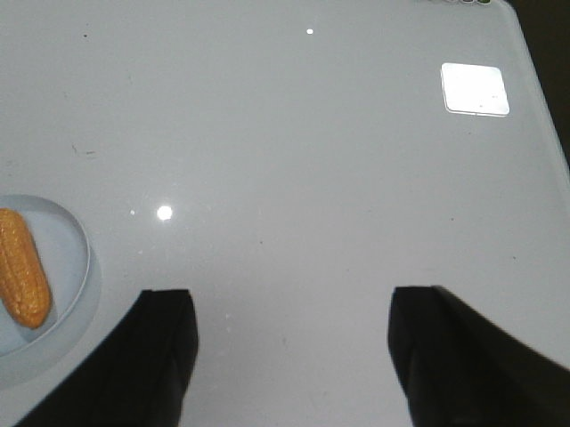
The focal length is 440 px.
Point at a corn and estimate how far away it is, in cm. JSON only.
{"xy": [24, 289], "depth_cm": 41.7}
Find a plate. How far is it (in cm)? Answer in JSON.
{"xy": [60, 237], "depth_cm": 48.3}
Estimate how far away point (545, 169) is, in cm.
57.0
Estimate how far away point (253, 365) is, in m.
0.426
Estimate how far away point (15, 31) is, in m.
0.647
